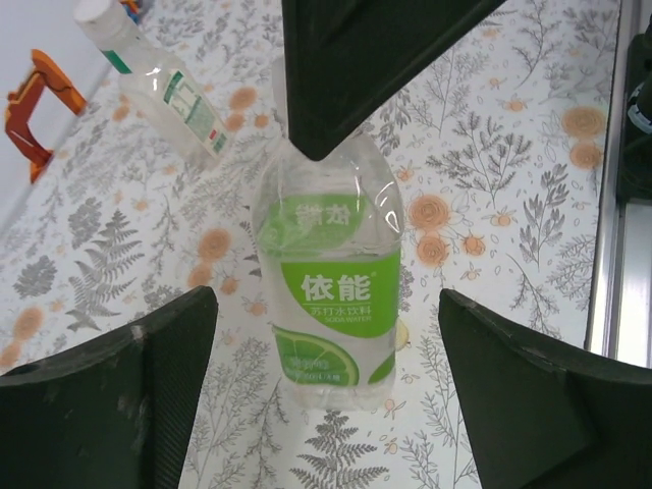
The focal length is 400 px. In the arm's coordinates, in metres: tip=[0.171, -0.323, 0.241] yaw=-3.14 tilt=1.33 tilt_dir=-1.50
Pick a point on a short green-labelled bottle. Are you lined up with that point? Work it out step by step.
Short green-labelled bottle: pixel (331, 295)
Spot straight below the gripper: (326, 296)
Error right in the picture ≈ 0.001 m
Error up in the picture ≈ 0.001 m
Picture right, in the arm's axes = (cos(yaw), sin(yaw)) = (cos(-3.14), sin(-3.14)) = (-1.000, -0.002)
Picture up, in the arm's axes = (-sin(yaw), cos(yaw)) = (0.002, -1.000)
Move = error right * picture right + error up * picture up = 0.001 * (-1.000, -0.002) + 0.001 * (0.002, -1.000) = (-0.001, -0.001) m
Goal = tip + move = (0.171, -0.323) + (-0.001, -0.001) = (0.170, -0.324) m
Length of the move = sqrt((-0.001)^2 + (-0.001)^2) = 0.001 m
Lined up (within 0.02 m)? 0.001 < 0.02, so yes
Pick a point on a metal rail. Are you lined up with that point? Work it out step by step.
Metal rail: pixel (621, 265)
Spot straight below the gripper: (326, 296)
Error right in the picture ≈ 0.197 m
Error up in the picture ≈ 0.087 m
Picture right, in the arm's axes = (cos(yaw), sin(yaw)) = (cos(-3.14), sin(-3.14)) = (-1.000, -0.002)
Picture up, in the arm's axes = (-sin(yaw), cos(yaw)) = (0.002, -1.000)
Move = error right * picture right + error up * picture up = 0.197 * (-1.000, -0.002) + 0.087 * (0.002, -1.000) = (-0.197, -0.087) m
Goal = tip + move = (0.171, -0.323) + (-0.197, -0.087) = (-0.026, -0.410) m
Length of the move = sqrt((-0.197)^2 + (-0.087)^2) = 0.215 m
Lined up (within 0.02 m)? 0.215 >= 0.02, so no
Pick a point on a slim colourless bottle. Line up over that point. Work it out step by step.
Slim colourless bottle: pixel (164, 82)
Spot straight below the gripper: (326, 296)
Error right in the picture ≈ -0.196 m
Error up in the picture ≈ 0.271 m
Picture right, in the arm's axes = (cos(yaw), sin(yaw)) = (cos(-3.14), sin(-3.14)) = (-1.000, -0.002)
Picture up, in the arm's axes = (-sin(yaw), cos(yaw)) = (0.002, -1.000)
Move = error right * picture right + error up * picture up = -0.196 * (-1.000, -0.002) + 0.271 * (0.002, -1.000) = (0.197, -0.271) m
Goal = tip + move = (0.171, -0.323) + (0.197, -0.271) = (0.368, -0.594) m
Length of the move = sqrt(0.197^2 + (-0.271)^2) = 0.335 m
Lined up to begin with (within 0.02 m)? 0.335 >= 0.02, so no
